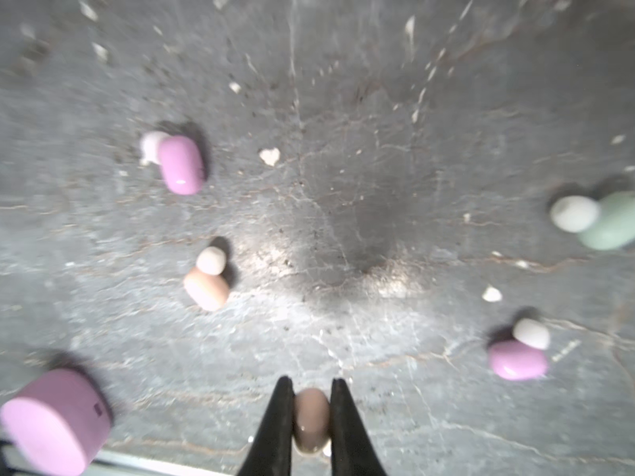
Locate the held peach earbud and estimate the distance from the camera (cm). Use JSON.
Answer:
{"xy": [309, 415], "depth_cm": 8.3}

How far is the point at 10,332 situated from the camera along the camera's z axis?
157 millimetres

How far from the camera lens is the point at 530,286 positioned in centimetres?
11.8

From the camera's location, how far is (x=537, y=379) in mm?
132

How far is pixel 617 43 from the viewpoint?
0.292 feet

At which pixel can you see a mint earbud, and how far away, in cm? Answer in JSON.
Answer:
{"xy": [617, 221], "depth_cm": 9.4}

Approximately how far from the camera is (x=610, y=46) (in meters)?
0.09

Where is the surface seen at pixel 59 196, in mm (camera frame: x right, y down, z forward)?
(-124, -19, 125)

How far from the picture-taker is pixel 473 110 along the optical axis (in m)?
0.10

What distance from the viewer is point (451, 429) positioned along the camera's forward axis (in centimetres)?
14.8

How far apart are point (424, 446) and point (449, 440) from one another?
14 mm

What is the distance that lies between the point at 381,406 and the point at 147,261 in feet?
0.47

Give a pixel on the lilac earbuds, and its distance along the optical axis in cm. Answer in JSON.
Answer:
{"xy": [180, 165], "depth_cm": 10.2}

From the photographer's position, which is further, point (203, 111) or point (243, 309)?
point (243, 309)

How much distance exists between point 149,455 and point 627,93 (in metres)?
0.30

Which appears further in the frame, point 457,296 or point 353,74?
point 457,296

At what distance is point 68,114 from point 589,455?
0.30 m

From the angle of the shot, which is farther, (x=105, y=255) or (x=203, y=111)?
(x=105, y=255)

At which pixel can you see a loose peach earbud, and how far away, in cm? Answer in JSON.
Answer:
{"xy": [206, 288], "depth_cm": 11.8}

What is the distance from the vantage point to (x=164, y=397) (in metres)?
0.16

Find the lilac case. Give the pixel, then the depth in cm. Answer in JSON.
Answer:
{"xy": [55, 421], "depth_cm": 14.1}

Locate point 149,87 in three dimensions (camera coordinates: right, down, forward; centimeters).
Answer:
(-6.7, -5.7, 10.6)
